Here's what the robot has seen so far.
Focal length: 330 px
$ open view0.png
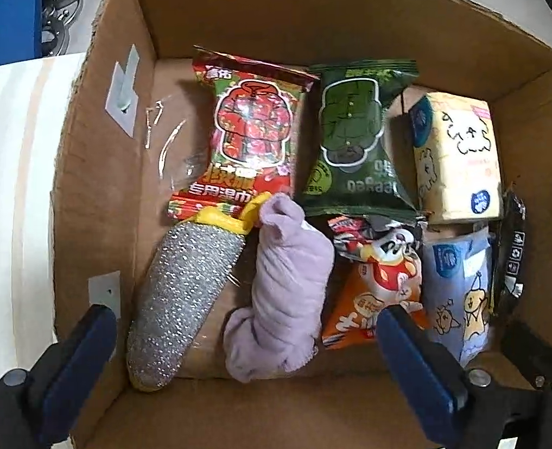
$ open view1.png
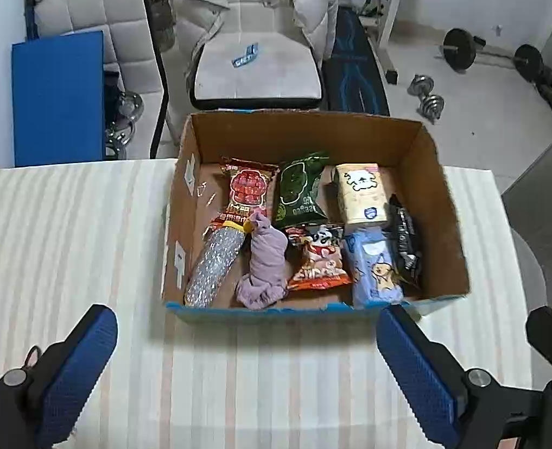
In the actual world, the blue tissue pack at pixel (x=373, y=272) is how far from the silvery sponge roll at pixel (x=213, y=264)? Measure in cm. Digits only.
19.7
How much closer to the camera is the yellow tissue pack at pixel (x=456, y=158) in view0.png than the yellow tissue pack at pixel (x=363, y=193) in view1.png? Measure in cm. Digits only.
23.0
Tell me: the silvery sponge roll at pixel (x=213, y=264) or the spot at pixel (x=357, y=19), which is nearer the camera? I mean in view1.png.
silvery sponge roll at pixel (x=213, y=264)
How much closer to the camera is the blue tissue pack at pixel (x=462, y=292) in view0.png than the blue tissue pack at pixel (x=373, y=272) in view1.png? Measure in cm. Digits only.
20.2
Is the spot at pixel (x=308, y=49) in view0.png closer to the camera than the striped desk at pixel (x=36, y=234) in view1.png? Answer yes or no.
Yes
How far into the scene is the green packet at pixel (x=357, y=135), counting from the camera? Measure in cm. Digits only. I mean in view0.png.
19.1
